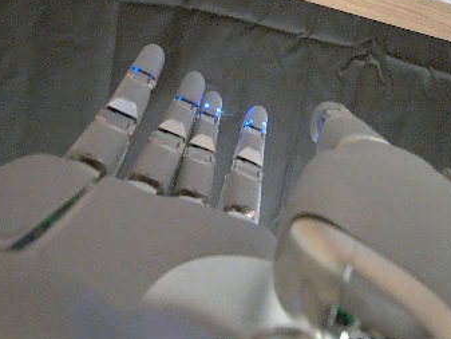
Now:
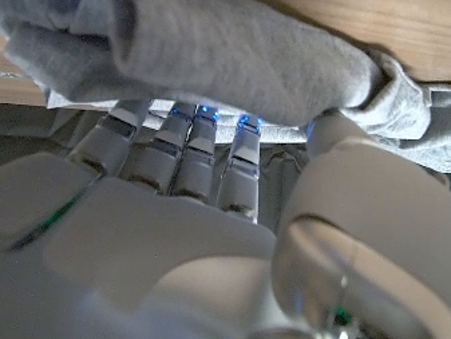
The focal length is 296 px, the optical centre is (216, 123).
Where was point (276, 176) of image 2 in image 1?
[356, 80]
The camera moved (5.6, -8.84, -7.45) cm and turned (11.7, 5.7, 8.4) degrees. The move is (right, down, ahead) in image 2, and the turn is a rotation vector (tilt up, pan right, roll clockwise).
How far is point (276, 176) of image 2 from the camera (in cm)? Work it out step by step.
Match in image 1: (356, 80)
Lens distortion: small, but non-square pixels can throw off triangulation
Estimated depth ≈ 58.5 cm
